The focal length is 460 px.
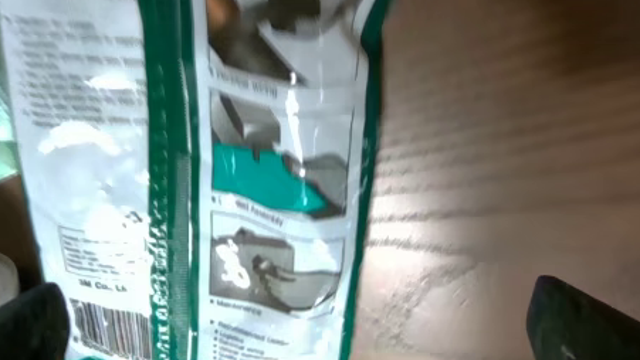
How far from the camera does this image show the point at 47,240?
18.1 centimetres

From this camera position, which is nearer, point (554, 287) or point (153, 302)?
point (554, 287)

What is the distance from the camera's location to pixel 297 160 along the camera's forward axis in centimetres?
14.8

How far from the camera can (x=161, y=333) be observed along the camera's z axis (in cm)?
19.6

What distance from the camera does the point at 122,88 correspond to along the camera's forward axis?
14.9 cm

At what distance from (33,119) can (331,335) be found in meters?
0.14

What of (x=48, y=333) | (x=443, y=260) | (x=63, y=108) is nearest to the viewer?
(x=48, y=333)

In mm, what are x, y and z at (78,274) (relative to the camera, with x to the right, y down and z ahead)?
(-100, 39, 187)

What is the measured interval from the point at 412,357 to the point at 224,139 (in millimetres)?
122

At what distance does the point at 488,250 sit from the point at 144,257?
0.13m

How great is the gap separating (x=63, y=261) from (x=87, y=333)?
40 millimetres

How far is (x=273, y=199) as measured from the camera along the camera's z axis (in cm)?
15.6

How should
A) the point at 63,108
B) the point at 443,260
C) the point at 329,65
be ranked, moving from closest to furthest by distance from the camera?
the point at 329,65
the point at 63,108
the point at 443,260

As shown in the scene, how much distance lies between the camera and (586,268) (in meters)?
0.17

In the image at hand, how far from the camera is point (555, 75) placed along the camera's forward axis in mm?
140

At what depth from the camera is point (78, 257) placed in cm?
18.2

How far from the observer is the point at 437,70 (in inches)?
5.75

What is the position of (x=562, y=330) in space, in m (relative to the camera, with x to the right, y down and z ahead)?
(0.044, 0.027, 0.087)

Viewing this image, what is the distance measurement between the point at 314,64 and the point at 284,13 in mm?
17

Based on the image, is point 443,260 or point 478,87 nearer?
point 478,87

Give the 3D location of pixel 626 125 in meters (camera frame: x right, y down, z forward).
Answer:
(0.091, -0.017, 0.142)

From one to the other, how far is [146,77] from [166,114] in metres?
0.01

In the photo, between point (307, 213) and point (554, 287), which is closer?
point (554, 287)
